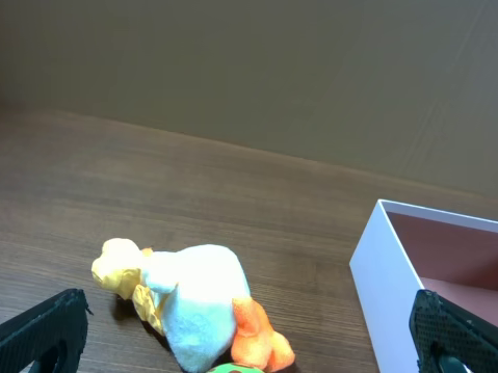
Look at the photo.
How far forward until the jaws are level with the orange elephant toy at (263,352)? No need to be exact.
4 inches
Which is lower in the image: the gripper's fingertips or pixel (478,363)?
pixel (478,363)
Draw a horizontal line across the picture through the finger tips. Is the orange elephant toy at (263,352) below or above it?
below
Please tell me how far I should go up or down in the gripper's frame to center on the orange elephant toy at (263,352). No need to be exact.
6 inches down
